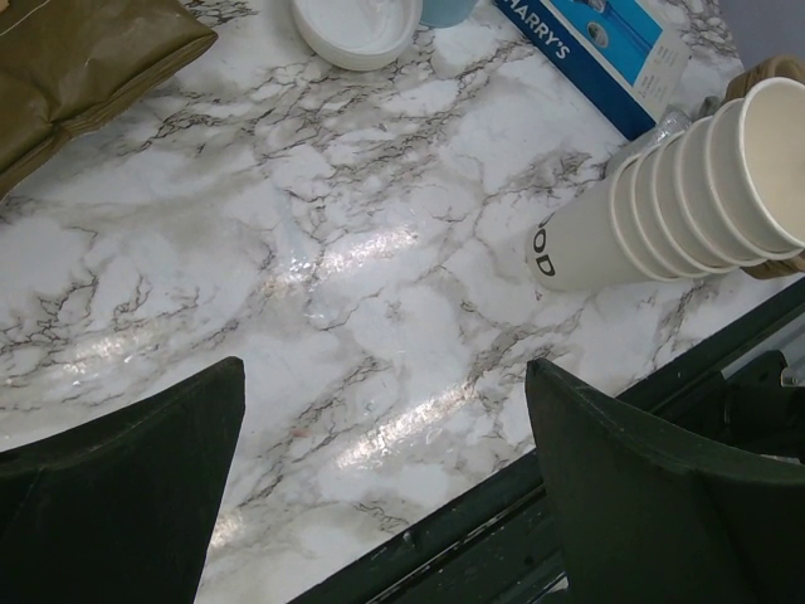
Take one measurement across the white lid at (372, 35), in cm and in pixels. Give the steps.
Physical span ≈ 7.9 cm
Edge pixels: (302, 35), (411, 35)
Apparent span = 411 − 302 = 109 px
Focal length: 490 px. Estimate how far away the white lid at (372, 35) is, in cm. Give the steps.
Distance = focal length × physical span ÷ apparent span = 490 × 7.9 ÷ 109 = 35.5 cm
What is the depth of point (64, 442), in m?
0.08
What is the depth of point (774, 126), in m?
0.25
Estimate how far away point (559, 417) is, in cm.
11.9
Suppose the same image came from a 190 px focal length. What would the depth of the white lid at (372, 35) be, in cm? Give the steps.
Distance = focal length × physical span ÷ apparent span = 190 × 7.9 ÷ 109 = 13.8 cm
